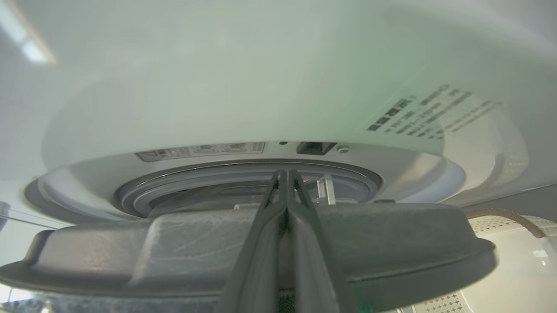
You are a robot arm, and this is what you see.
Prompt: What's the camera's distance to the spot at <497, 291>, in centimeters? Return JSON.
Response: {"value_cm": 34.4}

